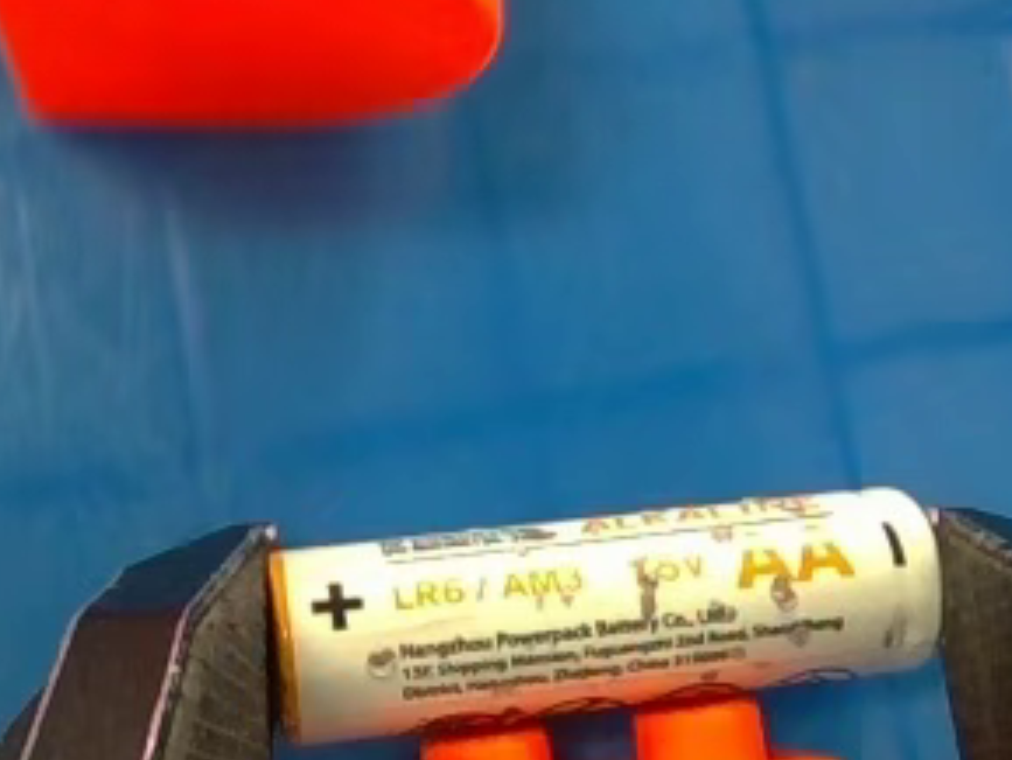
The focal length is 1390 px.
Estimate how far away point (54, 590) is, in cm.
11.3
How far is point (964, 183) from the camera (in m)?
0.125
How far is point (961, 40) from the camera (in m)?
0.128
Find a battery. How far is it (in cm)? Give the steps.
Location: (607, 607)
Edge pixels: (597, 518), (618, 703)
Size in the image = sqrt((618 - 597)**2 + (703 - 518)**2) = 186 px
Physical size ~ 1.4 cm
Depth = focal length * physical size / size in the image = 1390 * 1.4 / 186 = 10.5 cm
